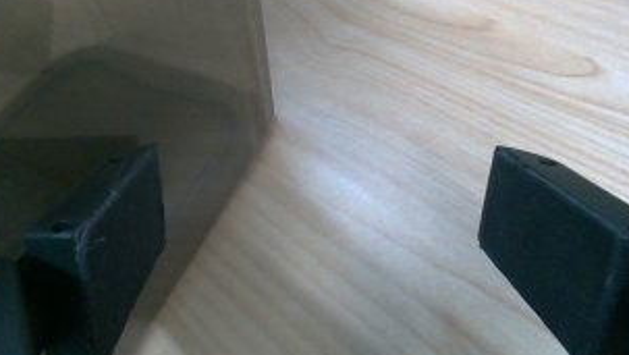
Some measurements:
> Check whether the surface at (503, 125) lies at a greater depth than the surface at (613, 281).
Yes.
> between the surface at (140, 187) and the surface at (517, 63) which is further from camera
surface at (517, 63)
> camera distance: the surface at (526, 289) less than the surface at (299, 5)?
Yes.
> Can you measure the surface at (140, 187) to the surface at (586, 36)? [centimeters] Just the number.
17.7
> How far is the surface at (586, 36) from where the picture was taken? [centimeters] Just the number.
18.0
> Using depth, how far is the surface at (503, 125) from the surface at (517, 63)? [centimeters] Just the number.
3.1
